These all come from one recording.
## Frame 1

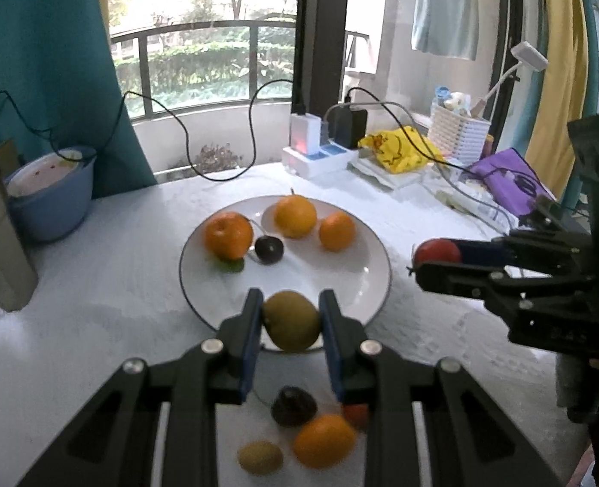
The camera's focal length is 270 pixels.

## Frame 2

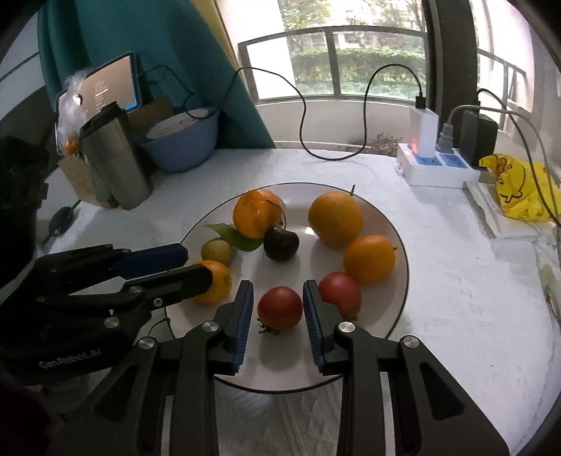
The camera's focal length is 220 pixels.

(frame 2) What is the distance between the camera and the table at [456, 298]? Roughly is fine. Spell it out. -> Eleven centimetres
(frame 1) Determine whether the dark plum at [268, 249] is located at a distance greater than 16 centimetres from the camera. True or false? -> True
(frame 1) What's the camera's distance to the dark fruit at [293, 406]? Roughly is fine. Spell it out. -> Thirteen centimetres
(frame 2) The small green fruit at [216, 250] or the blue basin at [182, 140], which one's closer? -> The small green fruit
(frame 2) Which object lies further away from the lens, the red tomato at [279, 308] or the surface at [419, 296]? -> The surface at [419, 296]
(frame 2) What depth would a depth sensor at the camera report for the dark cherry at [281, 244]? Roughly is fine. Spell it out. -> Sixteen centimetres
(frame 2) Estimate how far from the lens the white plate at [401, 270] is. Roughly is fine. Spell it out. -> Twelve centimetres
